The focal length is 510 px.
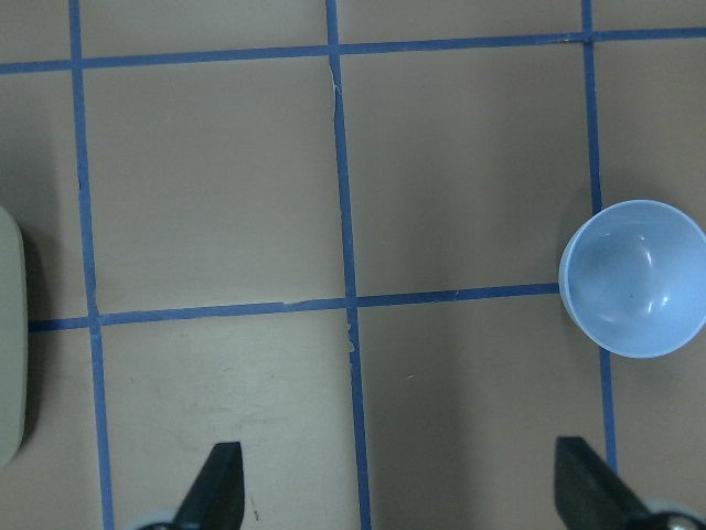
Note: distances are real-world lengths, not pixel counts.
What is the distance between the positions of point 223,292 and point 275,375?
92 millimetres

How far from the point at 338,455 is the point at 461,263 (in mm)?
216

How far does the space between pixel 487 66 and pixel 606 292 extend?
0.243 meters

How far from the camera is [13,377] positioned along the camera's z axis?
1.444 ft

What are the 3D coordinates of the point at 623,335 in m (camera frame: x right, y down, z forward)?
(0.245, 0.062, 0.468)

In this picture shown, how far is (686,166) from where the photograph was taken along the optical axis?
49.5 cm

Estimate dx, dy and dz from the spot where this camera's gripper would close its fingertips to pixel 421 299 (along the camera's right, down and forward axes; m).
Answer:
(0.050, -0.026, 0.325)

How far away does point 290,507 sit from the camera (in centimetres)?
48.1

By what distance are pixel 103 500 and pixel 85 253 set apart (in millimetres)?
231

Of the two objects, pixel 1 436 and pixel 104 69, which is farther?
pixel 104 69

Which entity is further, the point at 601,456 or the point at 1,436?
the point at 601,456

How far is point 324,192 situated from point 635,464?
15.66 inches

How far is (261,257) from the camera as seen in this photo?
48.0cm

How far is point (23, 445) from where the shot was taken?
47.2 centimetres

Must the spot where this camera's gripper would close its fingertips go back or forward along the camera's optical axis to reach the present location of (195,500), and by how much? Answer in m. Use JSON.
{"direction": "back", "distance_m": 0.046}

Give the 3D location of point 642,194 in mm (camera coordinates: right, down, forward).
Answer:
(277, -70, 494)

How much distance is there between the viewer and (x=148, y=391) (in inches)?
18.76

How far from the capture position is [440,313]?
1.594 ft

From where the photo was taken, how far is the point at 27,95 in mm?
472

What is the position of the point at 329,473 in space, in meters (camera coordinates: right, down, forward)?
(-0.025, 0.194, 0.482)

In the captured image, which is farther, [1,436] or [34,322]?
[34,322]

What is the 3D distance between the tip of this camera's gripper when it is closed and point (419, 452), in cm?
34.9

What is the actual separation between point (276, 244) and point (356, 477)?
23.2cm

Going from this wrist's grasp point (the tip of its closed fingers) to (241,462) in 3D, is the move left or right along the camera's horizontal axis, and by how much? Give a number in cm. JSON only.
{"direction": "left", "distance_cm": 4.5}

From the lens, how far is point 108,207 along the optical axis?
0.475 metres
